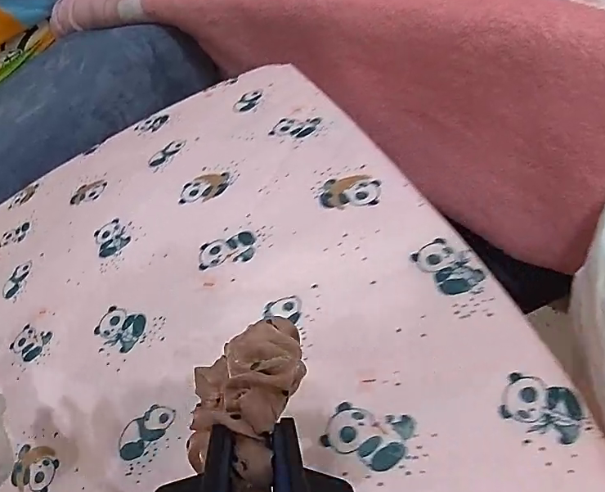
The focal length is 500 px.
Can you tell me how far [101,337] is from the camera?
0.260 m

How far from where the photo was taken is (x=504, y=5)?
0.315m

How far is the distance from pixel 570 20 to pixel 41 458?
1.359ft

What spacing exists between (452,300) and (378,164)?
10.6 centimetres

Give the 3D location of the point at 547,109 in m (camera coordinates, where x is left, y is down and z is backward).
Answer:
(-0.177, -0.103, -0.328)

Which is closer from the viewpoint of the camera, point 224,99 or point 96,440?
point 96,440

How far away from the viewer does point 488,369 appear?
7.31 inches

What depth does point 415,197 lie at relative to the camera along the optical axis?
0.264 m

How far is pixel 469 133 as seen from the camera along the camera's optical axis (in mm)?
404

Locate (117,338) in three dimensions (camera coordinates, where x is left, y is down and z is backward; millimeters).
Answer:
(99, 48, -255)

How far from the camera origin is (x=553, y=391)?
171 millimetres

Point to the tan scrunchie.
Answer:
(252, 376)

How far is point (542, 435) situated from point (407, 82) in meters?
0.331

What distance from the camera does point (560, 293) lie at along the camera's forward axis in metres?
0.410

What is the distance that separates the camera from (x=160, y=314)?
10.14 inches

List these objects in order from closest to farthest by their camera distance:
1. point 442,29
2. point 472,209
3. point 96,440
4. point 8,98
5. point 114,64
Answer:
point 96,440 → point 442,29 → point 472,209 → point 114,64 → point 8,98

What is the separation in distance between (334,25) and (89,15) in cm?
57.6

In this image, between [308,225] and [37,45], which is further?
[37,45]
